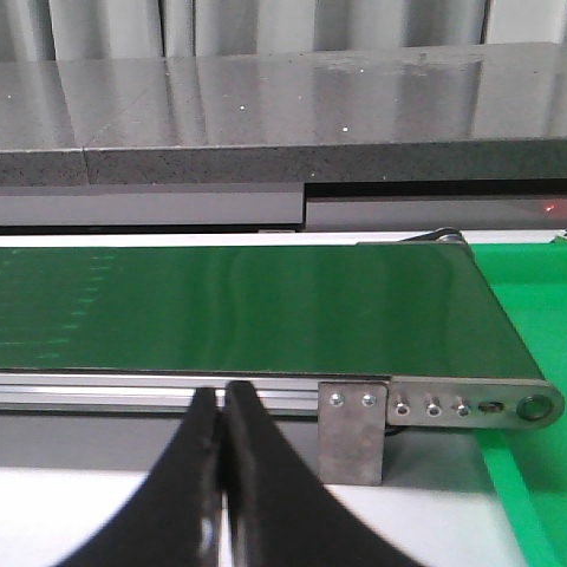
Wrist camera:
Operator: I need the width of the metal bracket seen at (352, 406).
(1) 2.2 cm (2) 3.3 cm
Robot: 2
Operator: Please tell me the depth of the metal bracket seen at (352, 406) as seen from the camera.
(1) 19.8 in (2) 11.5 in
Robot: 2
